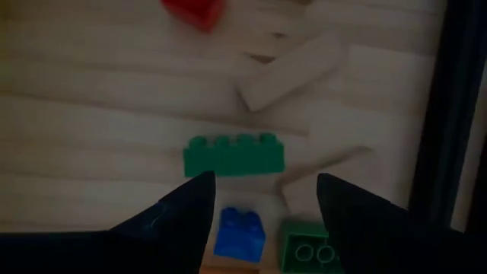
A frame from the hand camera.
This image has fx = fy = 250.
Operator: Determine whether the small blue block at (237, 233) lies to the right or left of the gripper in image coordinates.
Robot: Left
Operator: If the gripper wants to line up with the long green block at (233, 155), which way should it move laterally?
Robot: Left
Operator: Answer up or down. In the frame, which way is the small blue block at (237, 233) from the long green block at (233, 155)?
Robot: Down
